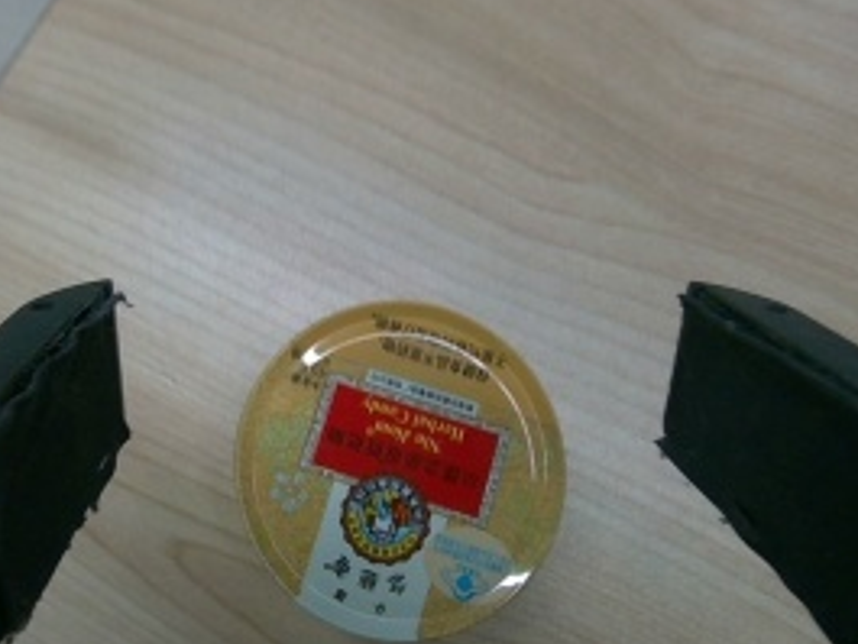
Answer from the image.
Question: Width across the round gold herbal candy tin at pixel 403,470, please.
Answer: Approximately 6.4 cm

